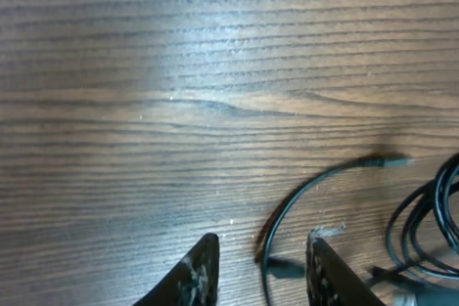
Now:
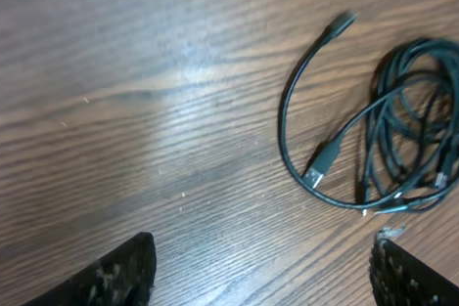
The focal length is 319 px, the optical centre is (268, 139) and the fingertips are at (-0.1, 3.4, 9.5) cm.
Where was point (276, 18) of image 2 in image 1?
[378, 68]
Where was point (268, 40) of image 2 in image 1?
[363, 88]
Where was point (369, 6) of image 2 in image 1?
out of view
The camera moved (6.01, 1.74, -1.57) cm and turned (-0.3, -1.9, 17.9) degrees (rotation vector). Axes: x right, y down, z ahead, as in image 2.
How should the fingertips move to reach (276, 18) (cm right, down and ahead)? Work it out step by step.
Same point in image 1: (378, 68)
Lens distortion: small
With the camera's turn undone = (378, 68) rotated by (0.3, 1.9, -17.9) degrees = (362, 33)
Shift in x = 362 - 276 = 86 px
Pixels from centre = 362 - 268 = 94 px
Depth = (focal length · move right - pixels from centre · move ahead) / shift = (319 · 6.01 - 94 · (-1.57)) / 86 = (1917.19 - (-147.58)) / 86 = 2064.77 / 86 = 24.0 cm
Right of the camera = (x - centre x) · depth / focal length = (276 - 268) · 24.0 / 319 = 0.6 cm
Down from the camera = (y - centre y) · depth / focal length = (18 - 139) · 24.0 / 319 = -9.1 cm
Offset = (right, down, depth) - fingertips = (0.6, -9.1, 24.0) - (-0.1, 3.4, 9.5) = (0.7, -12.5, 14.5) cm
Is that point where the fingertips would close? no
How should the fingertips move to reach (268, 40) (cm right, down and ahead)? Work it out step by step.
Same point in image 1: (363, 88)
Lens distortion: small
With the camera's turn undone = (363, 88) rotated by (0.3, 1.9, -17.9) degrees = (354, 57)
Shift in x = 354 - 268 = 86 px
Pixels from centre = 354 - 268 = 86 px
Depth = (focal length · move right - pixels from centre · move ahead) / shift = (319 · 6.01 - 86 · (-1.57)) / 86 = (1917.19 - (-135.02)) / 86 = 2052.21 / 86 = 23.9 cm
Right of the camera = (x - centre x) · depth / focal length = (268 - 268) · 23.9 / 319 = 0.0 cm
Down from the camera = (y - centre y) · depth / focal length = (40 - 139) · 23.9 / 319 = -7.4 cm
Offset = (right, down, depth) - fingertips = (0.0, -7.4, 23.9) - (-0.1, 3.4, 9.5) = (0.1, -10.8, 14.4) cm
Is that point where the fingertips would close? no
